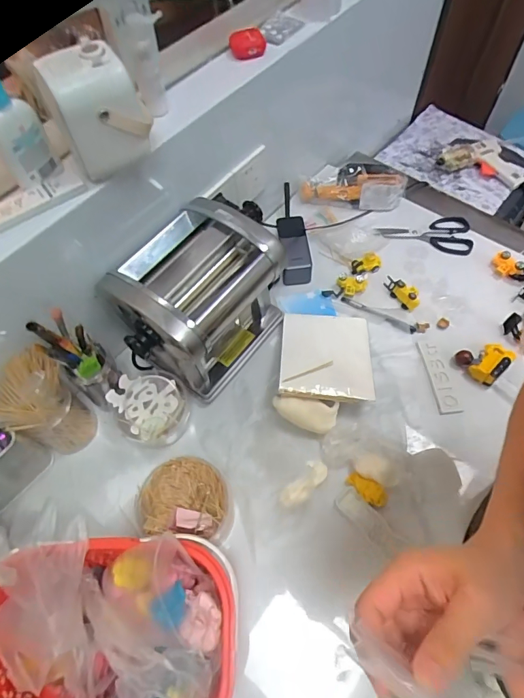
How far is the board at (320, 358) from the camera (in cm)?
70.8
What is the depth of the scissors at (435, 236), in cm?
84.9
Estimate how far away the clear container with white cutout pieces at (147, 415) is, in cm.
67.2
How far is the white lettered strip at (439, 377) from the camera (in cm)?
70.3
